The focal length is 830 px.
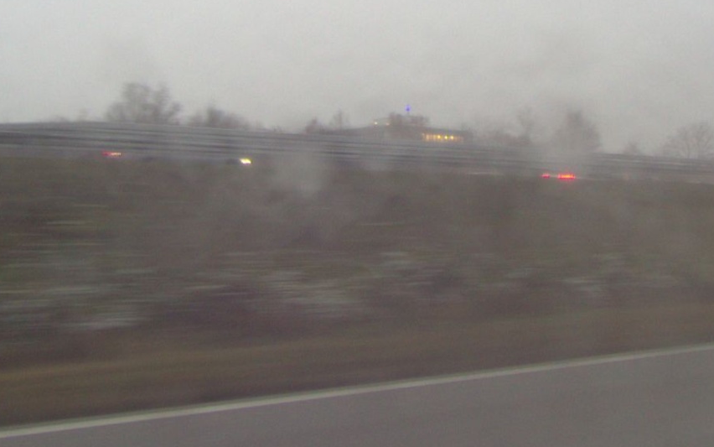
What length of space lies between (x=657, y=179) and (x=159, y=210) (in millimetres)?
18081

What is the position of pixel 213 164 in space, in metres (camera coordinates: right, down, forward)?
(-3.39, -1.33, 19.16)

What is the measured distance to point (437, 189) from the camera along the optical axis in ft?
72.6

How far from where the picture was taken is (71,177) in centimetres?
1675

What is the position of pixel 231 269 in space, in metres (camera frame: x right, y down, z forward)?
(-2.54, 0.88, 16.59)

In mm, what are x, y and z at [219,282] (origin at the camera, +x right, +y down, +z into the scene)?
(-2696, 1105, 16080)

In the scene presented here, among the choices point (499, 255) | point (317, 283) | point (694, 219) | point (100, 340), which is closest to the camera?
point (100, 340)

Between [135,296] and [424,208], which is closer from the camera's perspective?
[135,296]

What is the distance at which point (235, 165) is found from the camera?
19.4 m

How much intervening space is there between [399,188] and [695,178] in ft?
44.9

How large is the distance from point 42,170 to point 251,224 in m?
4.49

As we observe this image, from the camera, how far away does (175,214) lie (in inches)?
675

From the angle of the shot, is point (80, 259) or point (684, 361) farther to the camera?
point (80, 259)

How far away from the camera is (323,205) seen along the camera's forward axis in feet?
63.6

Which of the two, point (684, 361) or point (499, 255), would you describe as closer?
point (684, 361)

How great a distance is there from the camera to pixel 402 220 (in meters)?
20.5

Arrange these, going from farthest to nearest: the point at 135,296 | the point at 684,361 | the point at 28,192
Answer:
the point at 28,192 > the point at 135,296 > the point at 684,361

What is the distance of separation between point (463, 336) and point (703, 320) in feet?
10.7

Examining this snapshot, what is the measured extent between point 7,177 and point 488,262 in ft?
36.6

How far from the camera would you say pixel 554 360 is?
7.60 meters

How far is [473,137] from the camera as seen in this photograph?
80.1 feet

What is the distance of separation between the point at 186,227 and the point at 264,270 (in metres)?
1.84

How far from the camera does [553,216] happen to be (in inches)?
923
